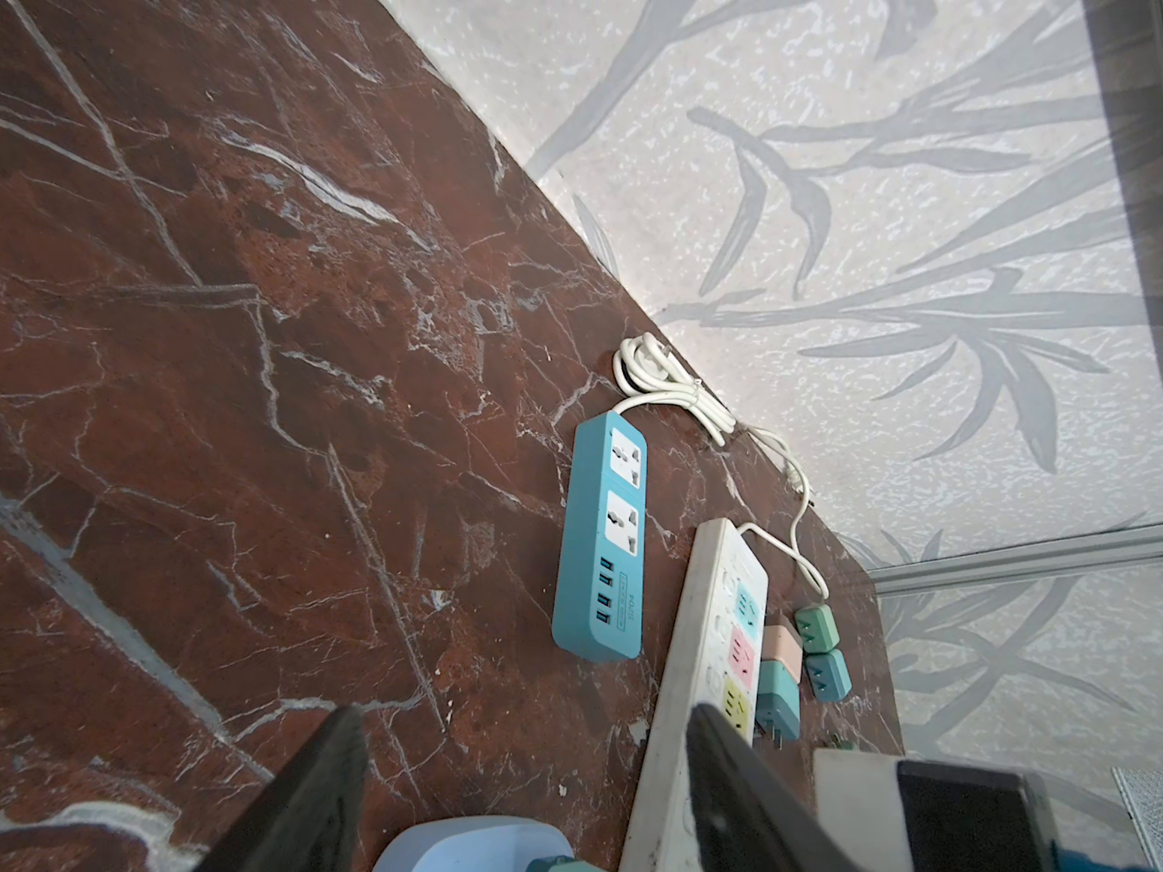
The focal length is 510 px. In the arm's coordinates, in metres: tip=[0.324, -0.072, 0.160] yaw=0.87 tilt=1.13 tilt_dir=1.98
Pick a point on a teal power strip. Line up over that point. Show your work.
Teal power strip: at (600, 557)
Spot straight below the gripper: (249, 735)
Offset right in the picture ≈ 0.176 m
Offset up in the picture ≈ 0.089 m
Picture right, in the arm's axes = (cos(yaw), sin(yaw)) = (cos(0.87), sin(0.87)) = (0.645, 0.764)
Picture up, in the arm's axes = (-sin(yaw), cos(yaw)) = (-0.764, 0.645)
Move = offset right × picture right + offset up × picture up = 0.176 × (0.645, 0.764) + 0.089 × (-0.764, 0.645) = (0.046, 0.192) m
New position = tip + move = (0.324, -0.072) + (0.046, 0.192) = (0.370, 0.120) m
Length of the move = √(0.046² + 0.192²) = 0.197 m
Lined up to begin with (within 0.02 m)? 0.197 ≥ 0.02, so no
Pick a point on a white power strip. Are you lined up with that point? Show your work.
White power strip: at (711, 672)
Spot straight below the gripper: (249, 735)
Offset right in the picture ≈ 0.288 m
Offset up in the picture ≈ 0.032 m
Picture right, in the arm's axes = (cos(yaw), sin(yaw)) = (cos(0.87), sin(0.87)) = (0.645, 0.764)
Picture up, in the arm's axes = (-sin(yaw), cos(yaw)) = (-0.764, 0.645)
Move = offset right × picture right + offset up × picture up = 0.288 × (0.645, 0.764) + 0.032 × (-0.764, 0.645) = (0.161, 0.241) m
New position = tip + move = (0.324, -0.072) + (0.161, 0.241) = (0.485, 0.169) m
Length of the move = √(0.161² + 0.241²) = 0.290 m
Lined up (within 0.02 m)? 0.290 ≥ 0.02, so no
